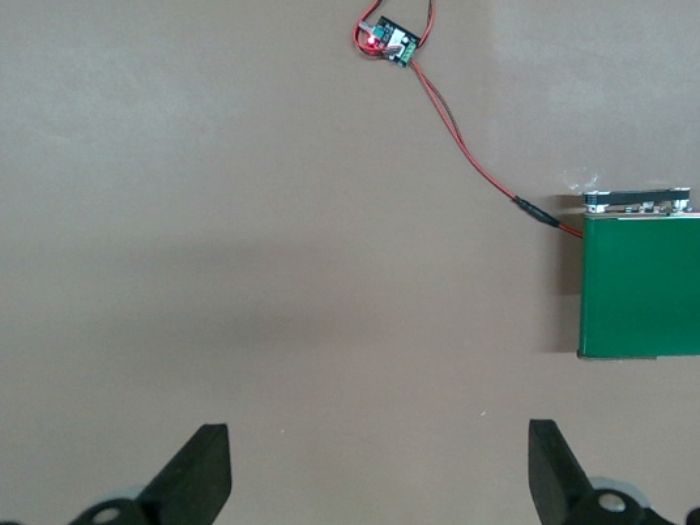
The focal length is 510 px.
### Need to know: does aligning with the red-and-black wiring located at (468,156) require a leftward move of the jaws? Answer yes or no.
No.

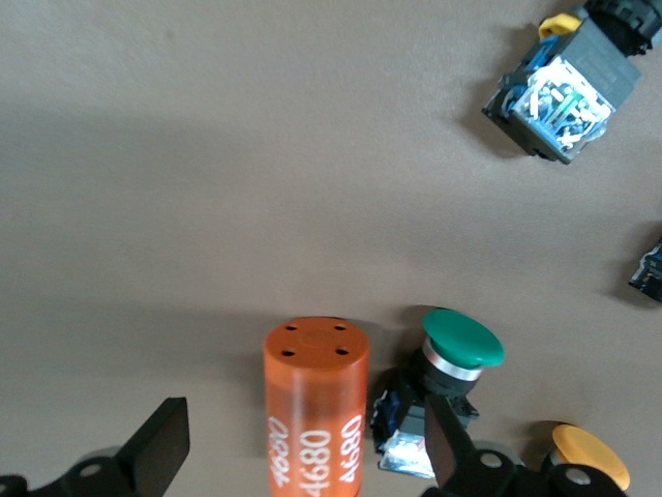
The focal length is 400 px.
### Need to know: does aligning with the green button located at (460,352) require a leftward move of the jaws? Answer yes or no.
No.

